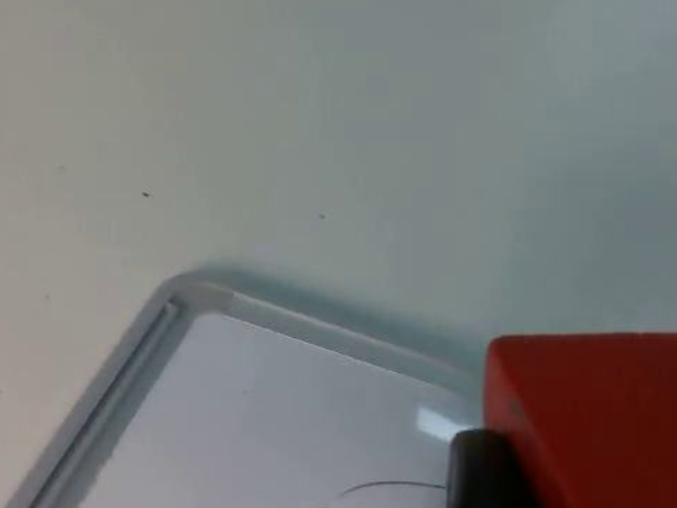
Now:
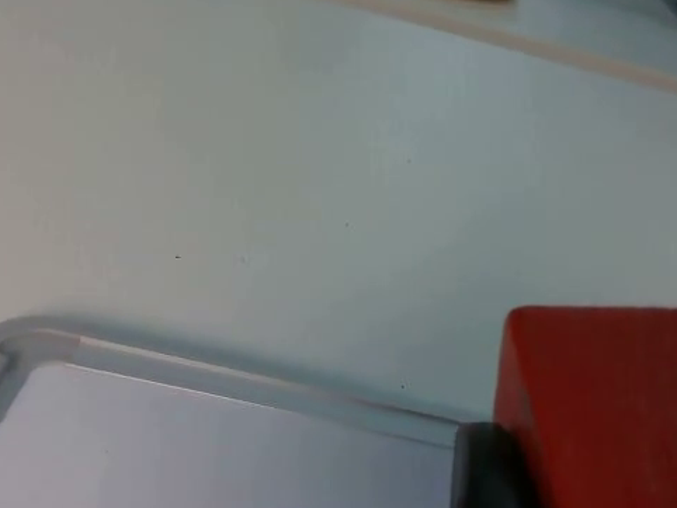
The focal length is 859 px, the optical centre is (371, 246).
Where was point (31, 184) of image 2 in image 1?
[211, 140]
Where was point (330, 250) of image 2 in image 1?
[463, 214]
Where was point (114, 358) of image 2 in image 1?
[260, 313]
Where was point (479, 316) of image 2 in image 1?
[594, 290]
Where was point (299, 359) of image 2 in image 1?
[416, 323]
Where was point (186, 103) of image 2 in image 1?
[352, 53]
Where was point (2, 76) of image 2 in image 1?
[195, 27]
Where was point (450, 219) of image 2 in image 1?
[587, 185]
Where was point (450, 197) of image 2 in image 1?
[592, 160]
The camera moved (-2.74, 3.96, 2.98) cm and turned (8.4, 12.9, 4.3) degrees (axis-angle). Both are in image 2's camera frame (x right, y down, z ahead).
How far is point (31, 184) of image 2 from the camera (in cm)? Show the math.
In image 1: (211, 140)
Lens distortion: small
Corrected for the turn = (211, 140) rotated by (-8.4, -12.9, -4.3) degrees = (-3, 285)
Disparity in y = 285 - 184 = 101 px
Pixels from centre = 285 - 246 = 39 px
Depth = (focal length * move down - pixels from centre * move ahead) / disparity = (859 * 3.96 - 39 * 2.98) / 101 = (3401.64 - 116.22) / 101 = 3285.42 / 101 = 32.5 cm
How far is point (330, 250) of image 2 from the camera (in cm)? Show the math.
In image 1: (463, 214)
Lens distortion: small
Corrected for the turn = (463, 214) rotated by (-8.4, -12.9, -4.3) degrees = (271, 341)
Disparity in y = 341 - 250 = 91 px
Pixels from centre = 341 - 246 = 95 px
Depth = (focal length * move down - pixels from centre * move ahead) / disparity = (859 * 3.96 - 95 * 2.98) / 91 = (3401.64 - 283.1) / 91 = 3118.54 / 91 = 34.3 cm
